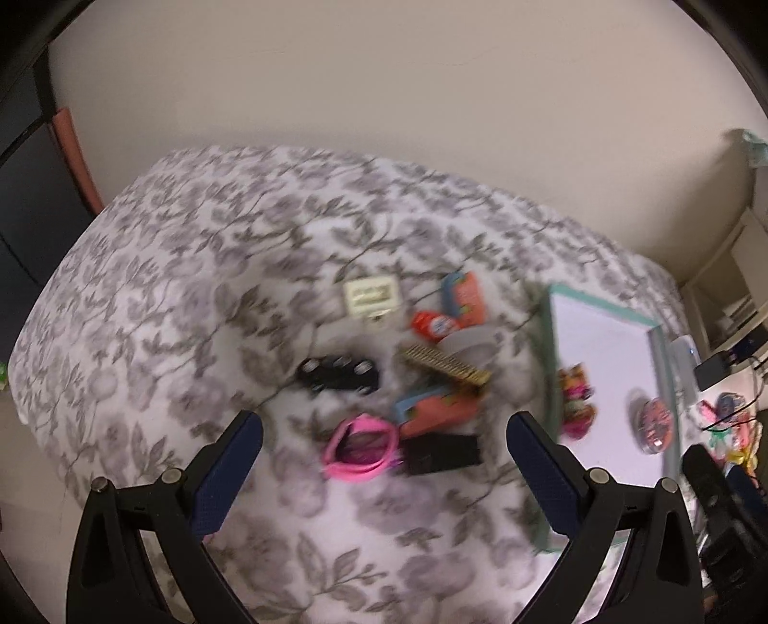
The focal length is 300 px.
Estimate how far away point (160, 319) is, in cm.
28.1
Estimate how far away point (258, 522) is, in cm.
19.3
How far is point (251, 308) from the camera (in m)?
0.296
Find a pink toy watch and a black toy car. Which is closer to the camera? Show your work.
Pink toy watch: pixel (348, 464), depth ≈ 20.1 cm
Black toy car: pixel (331, 371), depth ≈ 24.0 cm
Comparison: 20.1 < 24.0
Closer to the camera: pink toy watch
